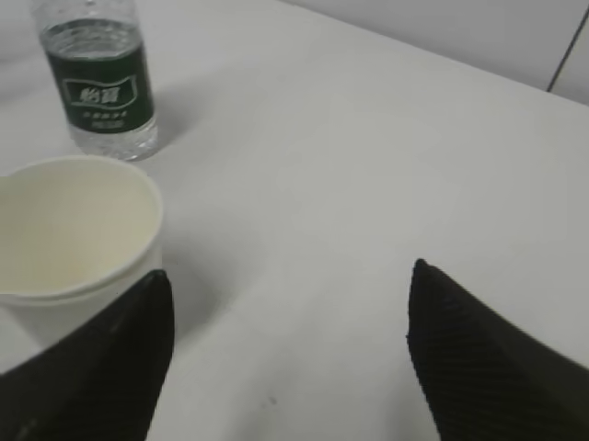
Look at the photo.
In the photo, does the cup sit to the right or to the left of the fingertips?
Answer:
left
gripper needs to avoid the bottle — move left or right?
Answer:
right
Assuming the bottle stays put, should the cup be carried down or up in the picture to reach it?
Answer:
up
